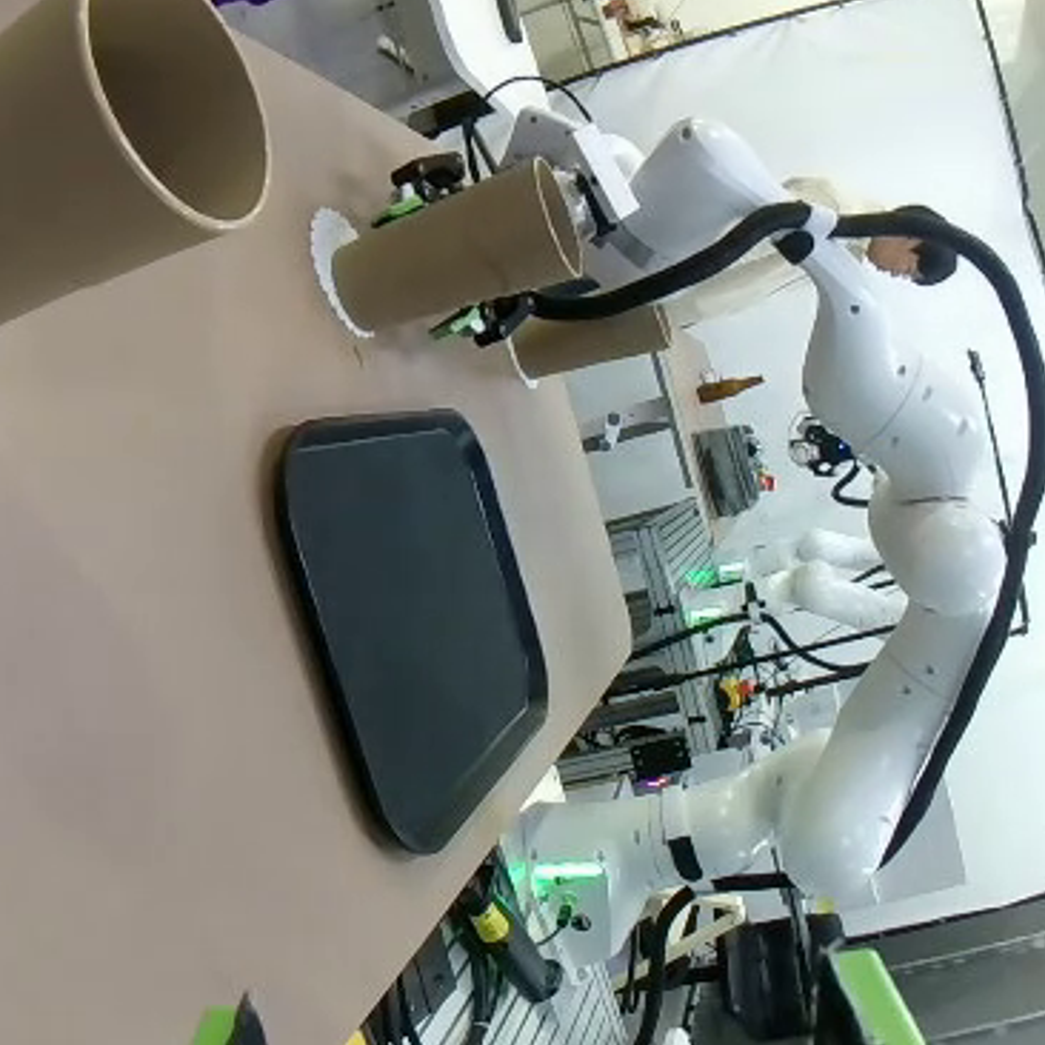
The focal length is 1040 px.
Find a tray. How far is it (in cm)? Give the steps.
Pixel: (409, 623)
Edges: (357, 419), (474, 810)
Size in pixels = sqrt((474 - 357)^2 + (810 - 419)^2) = 408 px
Real size: about 28.1 cm
Depth = focal length * real size / size in pixels = 1040 * 28.1 / 408 = 71.6 cm
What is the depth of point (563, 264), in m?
0.65
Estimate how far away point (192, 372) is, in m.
0.49
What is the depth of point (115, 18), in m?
0.23
